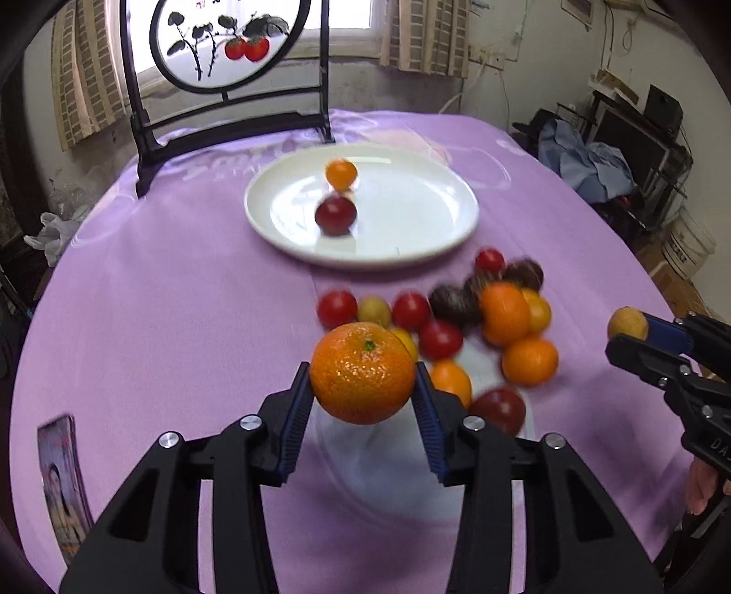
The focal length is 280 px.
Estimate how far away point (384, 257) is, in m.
0.21
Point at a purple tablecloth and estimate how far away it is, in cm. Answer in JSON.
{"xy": [160, 320], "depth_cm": 20.7}
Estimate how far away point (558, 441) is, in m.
0.06
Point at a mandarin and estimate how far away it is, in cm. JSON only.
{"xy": [364, 371], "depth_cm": 9.9}
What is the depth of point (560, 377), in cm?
19.0
